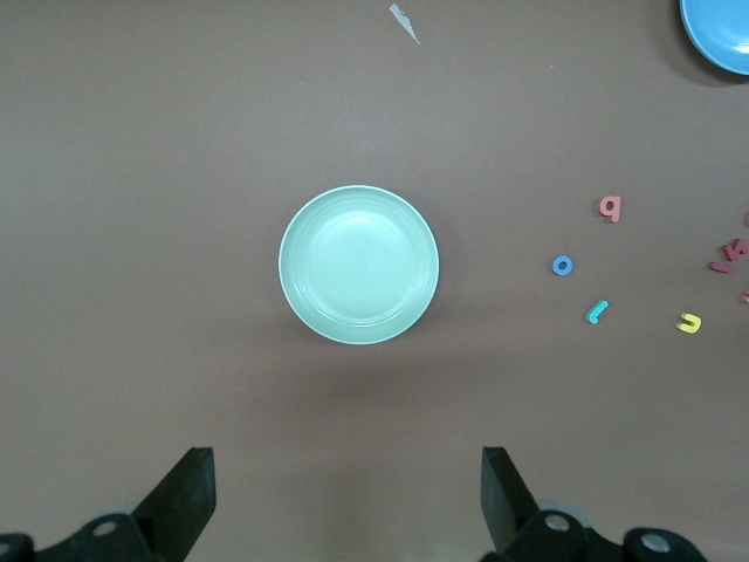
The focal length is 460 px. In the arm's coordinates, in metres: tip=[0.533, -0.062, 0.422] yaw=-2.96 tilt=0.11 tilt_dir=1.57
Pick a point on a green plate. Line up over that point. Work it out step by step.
Green plate: pixel (357, 256)
Where the gripper would land: (376, 270)
Error right in the picture ≈ -0.024 m
Error up in the picture ≈ 0.019 m
Picture right, in the arm's axes = (cos(yaw), sin(yaw)) = (cos(-2.96), sin(-2.96)) = (-0.984, -0.181)
Picture up, in the arm's axes = (-sin(yaw), cos(yaw)) = (0.181, -0.984)
Move = error right · picture right + error up · picture up = -0.024 · (-0.984, -0.181) + 0.019 · (0.181, -0.984) = (0.027, -0.014) m
Goal = tip + move = (0.533, -0.062) + (0.027, -0.014) = (0.560, -0.076) m
Length of the move = √(0.027² + (-0.014)²) = 0.030 m
Lined up before moving (within 0.02 m)? 0.030 ≥ 0.02, so no
